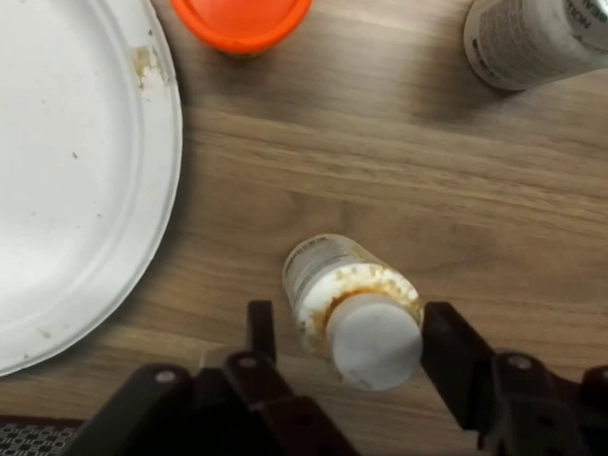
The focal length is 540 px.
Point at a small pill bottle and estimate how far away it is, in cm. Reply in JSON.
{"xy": [356, 305], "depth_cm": 15.5}
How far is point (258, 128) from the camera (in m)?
0.24
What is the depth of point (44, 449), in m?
0.23
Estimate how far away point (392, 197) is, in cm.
24.2
